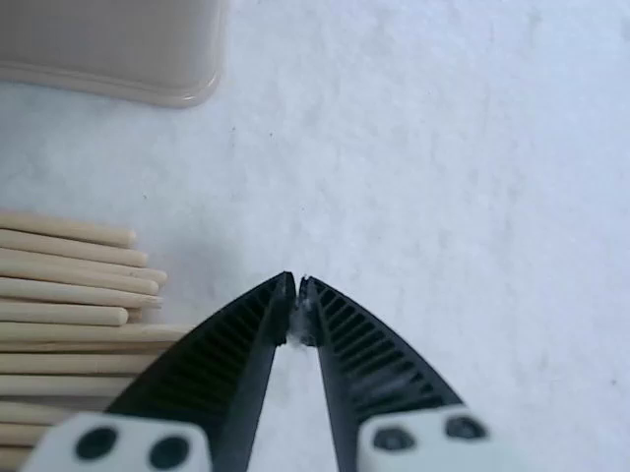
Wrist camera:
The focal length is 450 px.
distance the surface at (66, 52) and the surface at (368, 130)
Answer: ~13 cm
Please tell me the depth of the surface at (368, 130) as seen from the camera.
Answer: ~21 cm
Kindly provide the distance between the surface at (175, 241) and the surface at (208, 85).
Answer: ~7 cm
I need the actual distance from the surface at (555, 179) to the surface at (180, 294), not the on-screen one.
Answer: ~20 cm
